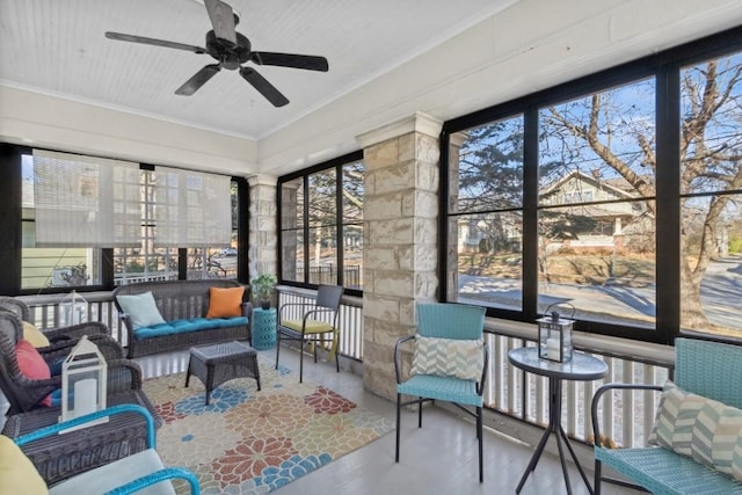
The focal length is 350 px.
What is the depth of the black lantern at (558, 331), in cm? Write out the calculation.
Endpoints: (558, 302), (554, 362)
Actual span ≈ 34.6 cm
Apparent span = √((558 − 554)² + (362 − 302)²) = 60 px
Distance = focal length × actual span ÷ apparent span = 350 × 34.6 ÷ 60 = 201.8 cm
